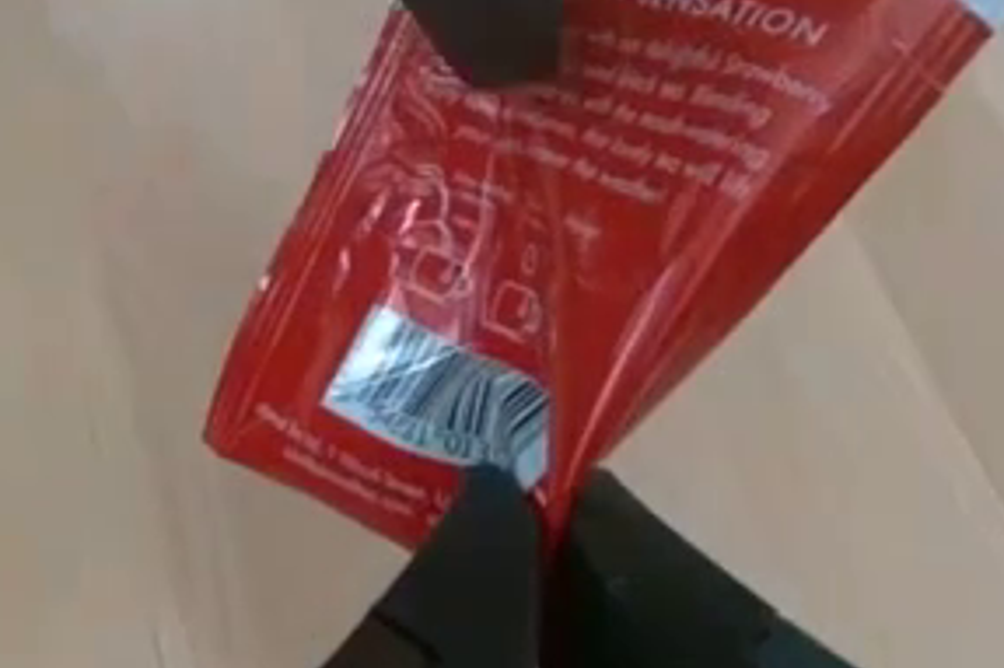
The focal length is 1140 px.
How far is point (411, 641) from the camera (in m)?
0.07
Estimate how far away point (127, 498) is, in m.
0.17
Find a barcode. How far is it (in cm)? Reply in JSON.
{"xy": [435, 396], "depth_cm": 10.8}
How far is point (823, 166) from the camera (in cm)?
9.2
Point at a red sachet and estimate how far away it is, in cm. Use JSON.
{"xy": [543, 236], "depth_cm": 10.3}
